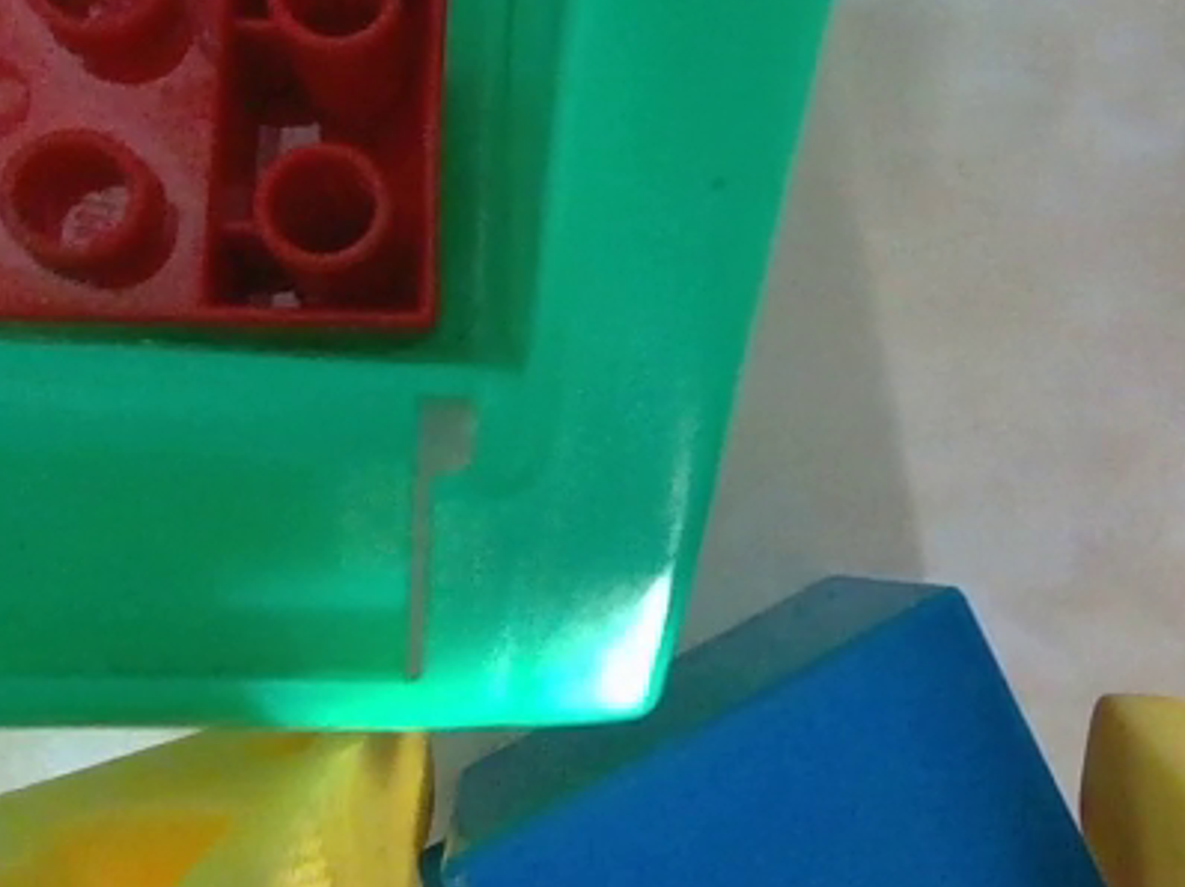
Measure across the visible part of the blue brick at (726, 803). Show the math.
Actual span ≈ 4.3 cm
Edge pixels: (457, 803), (1064, 803)
Apparent span = 1064 - 457 = 607 px
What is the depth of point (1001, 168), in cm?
12.3
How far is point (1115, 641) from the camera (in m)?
0.12
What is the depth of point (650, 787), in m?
0.07
